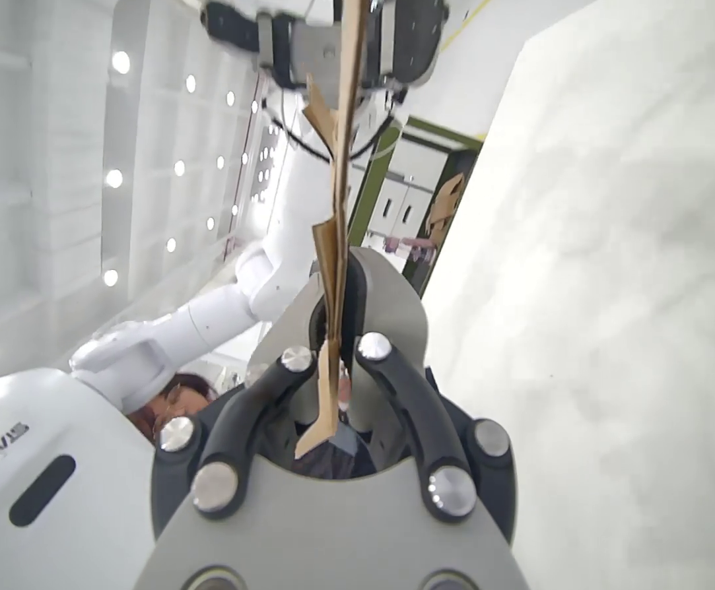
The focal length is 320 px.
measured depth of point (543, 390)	32.6 cm
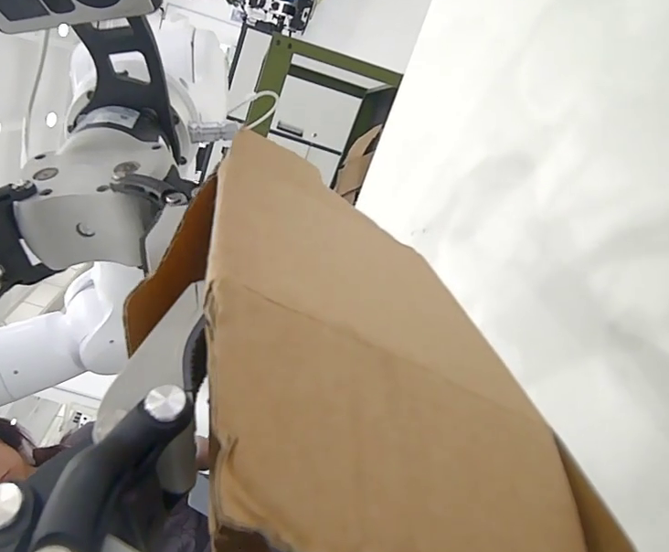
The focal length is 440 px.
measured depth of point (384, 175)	57.7 cm
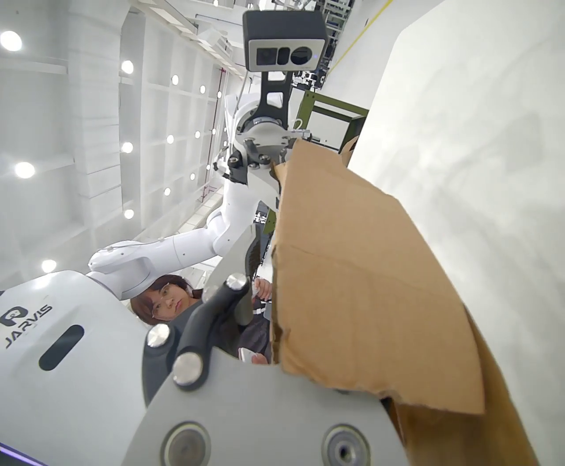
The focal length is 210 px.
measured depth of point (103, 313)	33.9 cm
